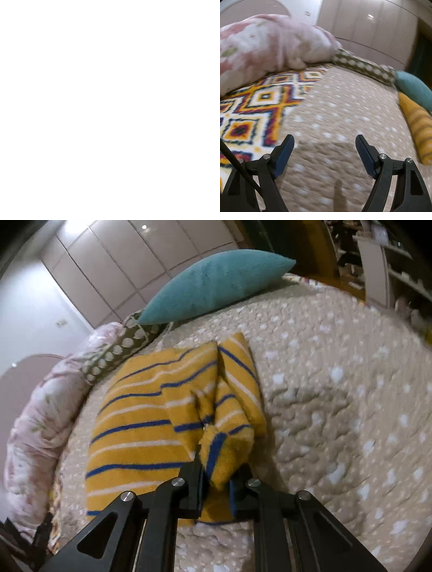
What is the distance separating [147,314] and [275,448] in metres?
0.422

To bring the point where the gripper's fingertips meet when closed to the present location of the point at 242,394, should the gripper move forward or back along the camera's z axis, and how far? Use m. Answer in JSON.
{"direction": "forward", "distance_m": 0.024}

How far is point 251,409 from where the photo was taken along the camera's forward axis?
14.3 centimetres

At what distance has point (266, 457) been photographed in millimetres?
136

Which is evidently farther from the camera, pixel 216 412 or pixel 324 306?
pixel 324 306

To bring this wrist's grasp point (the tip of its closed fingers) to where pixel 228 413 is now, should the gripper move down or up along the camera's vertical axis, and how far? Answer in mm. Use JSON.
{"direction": "up", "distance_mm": 31}

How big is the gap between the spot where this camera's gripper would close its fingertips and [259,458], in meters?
0.043

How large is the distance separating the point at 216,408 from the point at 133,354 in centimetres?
48.8

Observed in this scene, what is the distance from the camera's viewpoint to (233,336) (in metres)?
0.230

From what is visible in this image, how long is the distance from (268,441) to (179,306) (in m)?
0.377

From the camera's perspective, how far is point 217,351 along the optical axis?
0.637 feet

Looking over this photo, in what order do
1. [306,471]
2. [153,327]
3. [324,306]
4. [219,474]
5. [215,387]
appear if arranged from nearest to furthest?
1. [219,474]
2. [306,471]
3. [215,387]
4. [324,306]
5. [153,327]

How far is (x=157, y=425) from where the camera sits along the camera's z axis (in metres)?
0.142

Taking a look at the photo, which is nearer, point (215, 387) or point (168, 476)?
point (168, 476)

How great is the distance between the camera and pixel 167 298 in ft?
1.124

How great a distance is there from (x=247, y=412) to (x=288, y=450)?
0.049 m

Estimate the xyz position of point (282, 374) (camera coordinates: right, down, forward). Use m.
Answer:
(0.078, -0.035, 0.174)

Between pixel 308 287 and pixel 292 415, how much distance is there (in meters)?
0.360

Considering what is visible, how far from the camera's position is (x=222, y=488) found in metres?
0.084

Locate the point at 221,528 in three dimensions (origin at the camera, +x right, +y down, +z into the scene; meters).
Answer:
(0.008, 0.104, 0.114)

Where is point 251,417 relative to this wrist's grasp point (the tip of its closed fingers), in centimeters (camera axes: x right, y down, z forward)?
(3.2, -2.7, 1.0)

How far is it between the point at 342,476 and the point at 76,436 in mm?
644

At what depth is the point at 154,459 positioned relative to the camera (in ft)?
0.413

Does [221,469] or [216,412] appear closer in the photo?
[221,469]

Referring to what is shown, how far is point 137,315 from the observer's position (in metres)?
0.414

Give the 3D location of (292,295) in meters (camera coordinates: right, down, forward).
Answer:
(0.172, -0.240, 0.271)

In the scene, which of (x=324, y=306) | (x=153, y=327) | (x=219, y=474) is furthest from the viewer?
(x=153, y=327)
